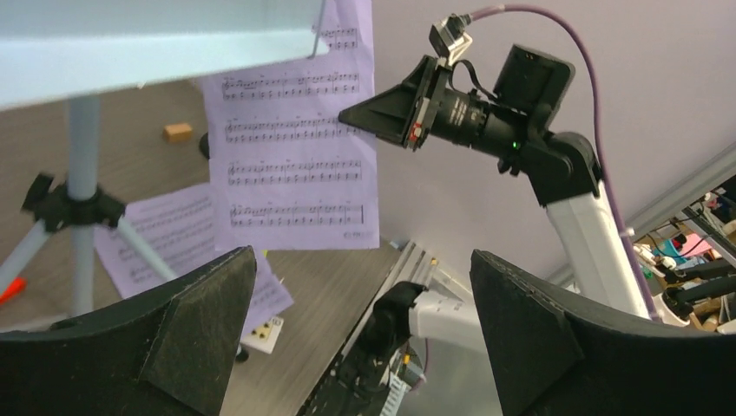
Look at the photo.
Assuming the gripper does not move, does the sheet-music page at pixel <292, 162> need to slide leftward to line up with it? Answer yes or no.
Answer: no
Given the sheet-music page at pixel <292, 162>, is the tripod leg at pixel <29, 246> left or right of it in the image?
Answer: left
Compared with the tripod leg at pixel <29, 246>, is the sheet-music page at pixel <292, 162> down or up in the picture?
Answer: up
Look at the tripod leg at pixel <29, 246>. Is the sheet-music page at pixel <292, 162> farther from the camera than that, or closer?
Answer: farther
